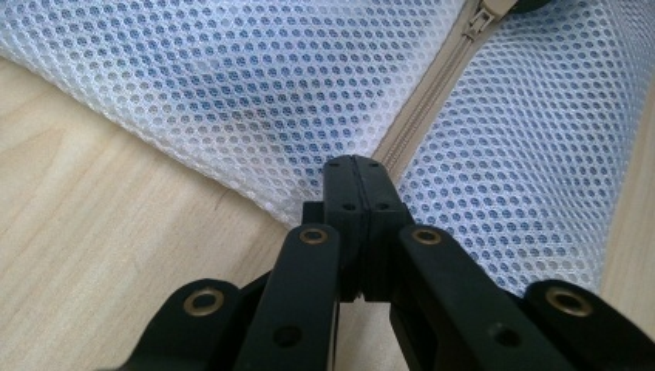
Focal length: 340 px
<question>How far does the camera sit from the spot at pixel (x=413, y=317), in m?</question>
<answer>~0.063 metres</answer>
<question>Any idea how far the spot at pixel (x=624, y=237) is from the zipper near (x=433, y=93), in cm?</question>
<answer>~9.5 centimetres</answer>
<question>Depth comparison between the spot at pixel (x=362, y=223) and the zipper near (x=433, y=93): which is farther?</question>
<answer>the zipper near (x=433, y=93)</answer>
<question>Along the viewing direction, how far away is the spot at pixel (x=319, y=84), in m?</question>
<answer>~0.113 metres</answer>
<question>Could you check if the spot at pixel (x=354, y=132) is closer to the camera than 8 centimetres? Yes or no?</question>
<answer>no</answer>
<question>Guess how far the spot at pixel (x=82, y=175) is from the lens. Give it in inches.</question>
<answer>~4.2 inches</answer>
